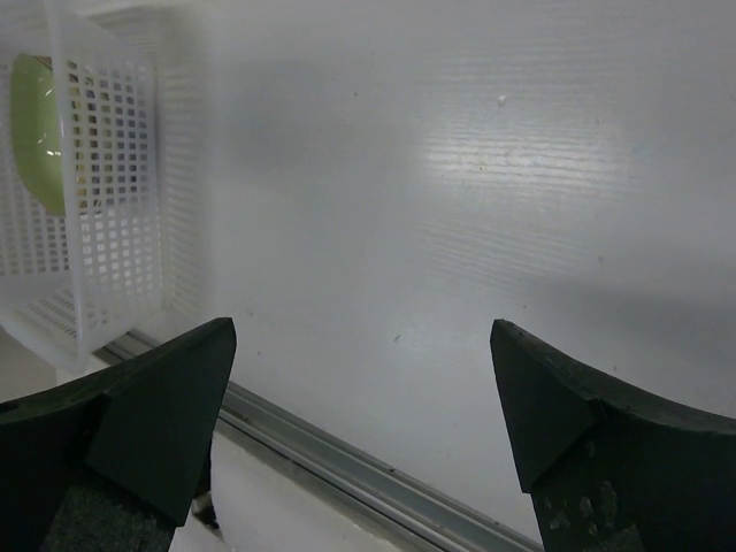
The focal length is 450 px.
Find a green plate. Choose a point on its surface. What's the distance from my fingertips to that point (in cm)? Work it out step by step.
Where the fingertips would meet: pixel (360, 330), depth ≈ 14.9 cm
Green plate: pixel (35, 128), depth ≈ 45.1 cm
Ahead = object depth - fingertip depth = 45.1 - 14.9 = 30.2 cm
Right of the fingertips ≈ -34.2 cm
Down from the fingertips ≈ -16.6 cm
Straight-line distance = sqrt(ahead^2 + right^2 + down^2) = sqrt(30.2^2 + (-34.2)^2 + (-16.6)^2) = 48.6 cm
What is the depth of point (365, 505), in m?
0.387
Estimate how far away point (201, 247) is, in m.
0.451
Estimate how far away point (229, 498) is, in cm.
48.3
